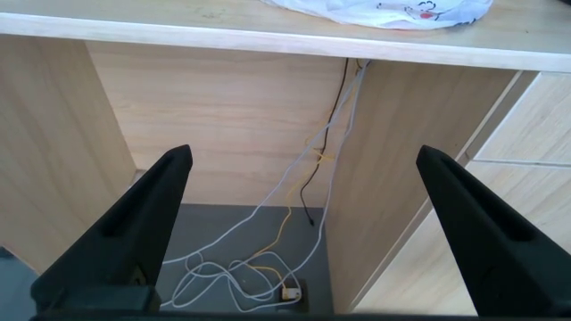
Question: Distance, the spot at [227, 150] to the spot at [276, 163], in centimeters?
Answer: Best guess: 18.4 centimeters.

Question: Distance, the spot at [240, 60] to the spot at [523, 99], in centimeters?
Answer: Best guess: 65.6 centimeters.

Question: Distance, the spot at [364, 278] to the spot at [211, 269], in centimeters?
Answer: Best guess: 59.6 centimeters.

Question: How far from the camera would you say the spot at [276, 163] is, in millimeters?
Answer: Maybe 1087 millimeters.

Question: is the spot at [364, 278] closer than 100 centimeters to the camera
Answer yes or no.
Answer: yes

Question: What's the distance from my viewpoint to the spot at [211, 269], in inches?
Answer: Around 43.5 inches.

